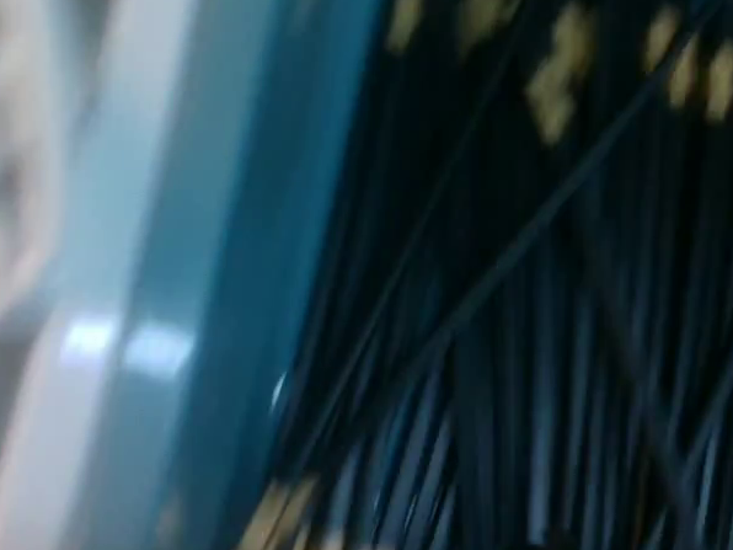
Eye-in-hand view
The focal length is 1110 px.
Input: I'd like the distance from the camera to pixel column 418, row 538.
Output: 290 millimetres.
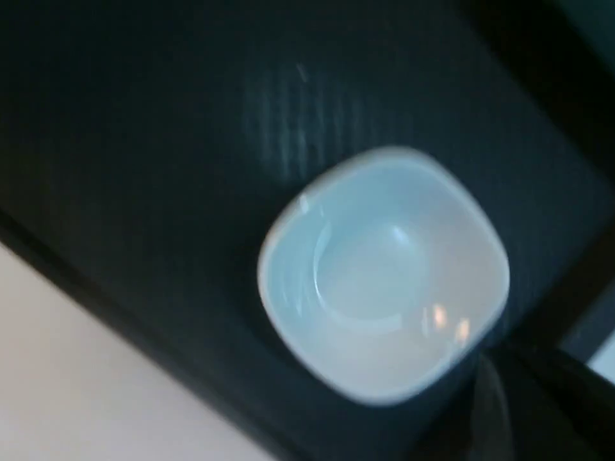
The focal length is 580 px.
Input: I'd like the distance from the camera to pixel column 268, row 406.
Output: 323 millimetres.
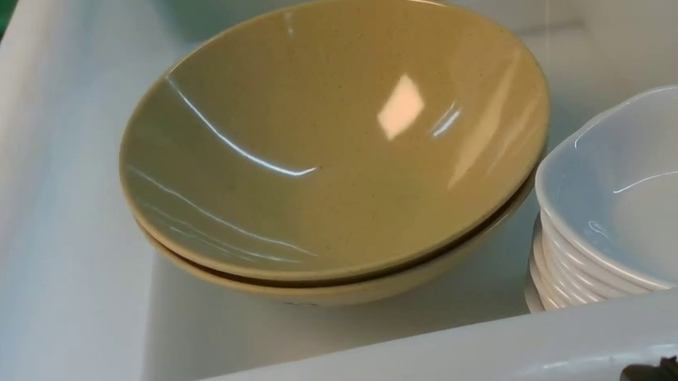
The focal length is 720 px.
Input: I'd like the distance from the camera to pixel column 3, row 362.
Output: 274 millimetres.
